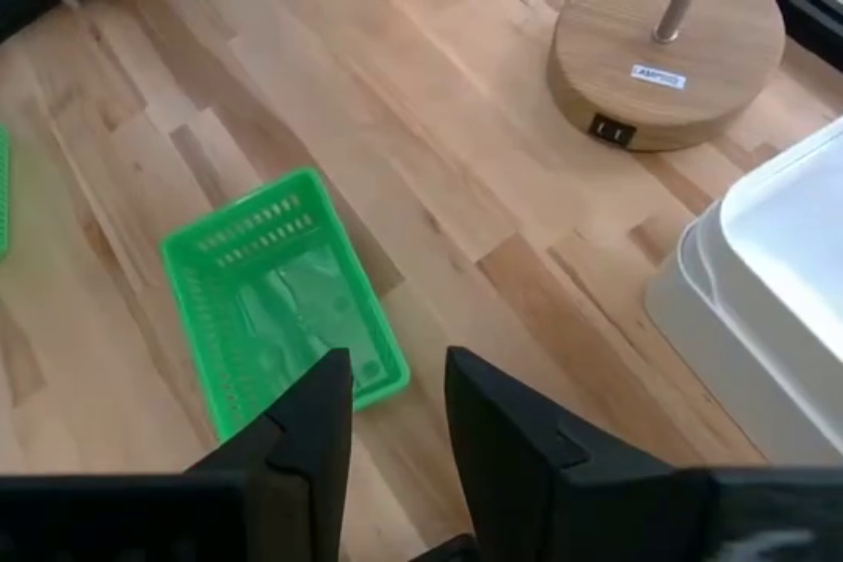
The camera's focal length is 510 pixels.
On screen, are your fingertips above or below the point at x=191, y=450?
The fingertips appear above the point at x=191, y=450 in the picture.
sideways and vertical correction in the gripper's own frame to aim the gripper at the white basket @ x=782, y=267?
It's 8.0 in to the right and 1.0 in down in the gripper's frame.
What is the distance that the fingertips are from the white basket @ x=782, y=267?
The gap is 9.8 in.
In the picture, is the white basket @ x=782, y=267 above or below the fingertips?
In the picture, the white basket @ x=782, y=267 is above the fingertips.
